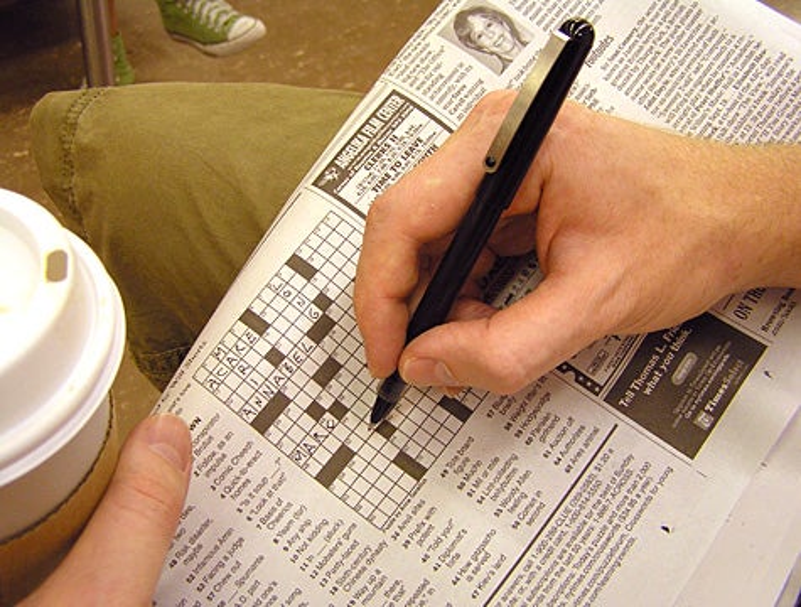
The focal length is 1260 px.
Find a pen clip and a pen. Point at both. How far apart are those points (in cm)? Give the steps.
Pen clip: pixel (525, 100), depth ≈ 34.7 cm
Pen: pixel (498, 184), depth ≈ 36.1 cm
Gap in the image plane ≈ 2.3 cm
Depth gap = 36.1 - 34.7 = 1.4 cm
Straight-line distance = √(gap in the image plane² + depth gap²) = √(2.3² + 1.4²) = 2.7 cm
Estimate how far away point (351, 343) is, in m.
0.410
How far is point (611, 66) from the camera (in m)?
0.444
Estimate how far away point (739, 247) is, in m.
0.401
